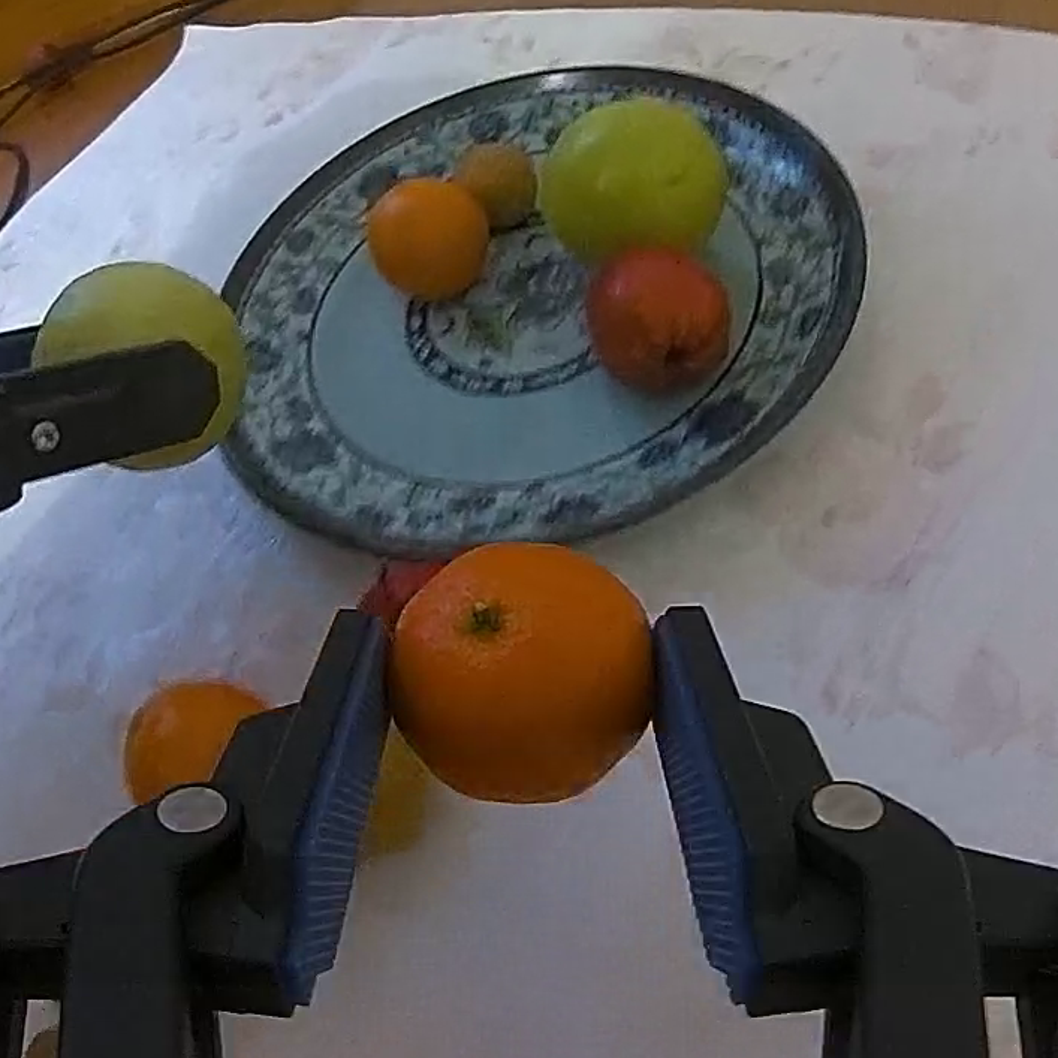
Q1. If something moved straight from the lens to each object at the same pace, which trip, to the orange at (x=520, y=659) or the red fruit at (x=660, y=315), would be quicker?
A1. the orange

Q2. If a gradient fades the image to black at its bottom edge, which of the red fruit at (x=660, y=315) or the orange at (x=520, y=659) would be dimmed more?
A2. the orange

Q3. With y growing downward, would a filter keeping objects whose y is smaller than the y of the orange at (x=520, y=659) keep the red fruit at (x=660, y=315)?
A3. yes

